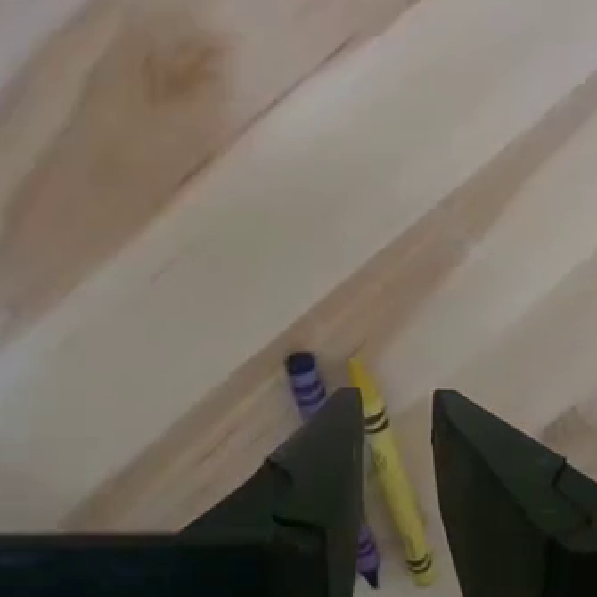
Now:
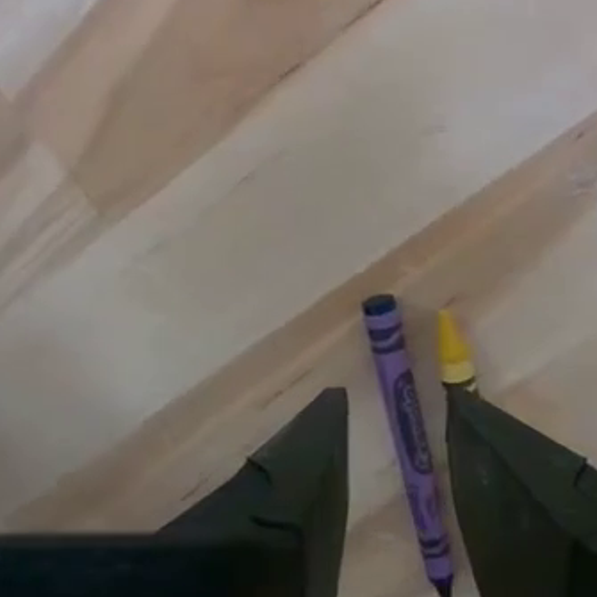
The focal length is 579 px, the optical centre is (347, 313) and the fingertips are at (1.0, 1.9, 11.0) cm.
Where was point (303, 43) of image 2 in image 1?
[212, 140]
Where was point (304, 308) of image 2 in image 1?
[228, 376]
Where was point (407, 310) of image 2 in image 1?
[321, 364]
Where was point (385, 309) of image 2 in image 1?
[308, 367]
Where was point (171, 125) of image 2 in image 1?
[82, 226]
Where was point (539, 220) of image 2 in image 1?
[422, 274]
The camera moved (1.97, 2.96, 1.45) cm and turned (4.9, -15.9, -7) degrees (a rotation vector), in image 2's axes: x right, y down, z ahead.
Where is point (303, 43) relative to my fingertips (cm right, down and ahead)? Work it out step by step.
Same point in image 1: (212, 140)
Lens distortion: small
With the camera's turn undone = (212, 140) rotated by (-4.9, 15.9, 7) degrees = (394, 191)
Disparity in y = 191 − 43 = 148 px
Pixels from centre = 191 − 313 = -122 px
Depth = (focal length × move down − pixels from centre × move ahead) ÷ disparity = (579 × 2.96 − (-122) × 1.45) ÷ 148 = (1713.84 − (-176.9)) ÷ 148 = 1890.74 ÷ 148 = 12.8 cm
Right of the camera = (x − centre x) × depth ÷ focal length = (303 − 347) × 12.8 ÷ 579 = -1.0 cm
Down from the camera = (y − centre y) × depth ÷ focal length = (43 − 313) × 12.8 ÷ 579 = -6.0 cm
Offset = (right, down, depth) − fingertips = (-1.0, -6.0, 12.8) − (1.0, 1.9, 11.0) = (-2.0, -7.9, 1.8) cm
If I closed now, would that point be between the fingertips? no
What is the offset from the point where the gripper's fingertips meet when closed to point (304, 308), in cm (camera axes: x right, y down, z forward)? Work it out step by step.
Same point in image 1: (228, 376)
Lens distortion: small
With the camera's turn undone = (228, 376) rotated by (-4.9, 15.9, 7) degrees = (380, 420)
Disparity in y = 420 − 308 = 112 px
Pixels from centre = 420 − 313 = 107 px
Depth = (focal length × move down − pixels from centre × move ahead) ÷ disparity = (579 × 2.96 − 107 × 1.45) ÷ 112 = (1713.84 − 155.15) ÷ 112 = 1558.69 ÷ 112 = 13.9 cm
Right of the camera = (x − centre x) × depth ÷ focal length = (304 − 347) × 13.9 ÷ 579 = -1.0 cm
Down from the camera = (y − centre y) × depth ÷ focal length = (308 − 313) × 13.9 ÷ 579 = -0.1 cm
Offset = (right, down, depth) − fingertips = (-1.0, -0.1, 13.9) − (1.0, 1.9, 11.0) = (-2.0, -2.0, 2.9) cm
If I closed now, would that point be between the fingertips? no
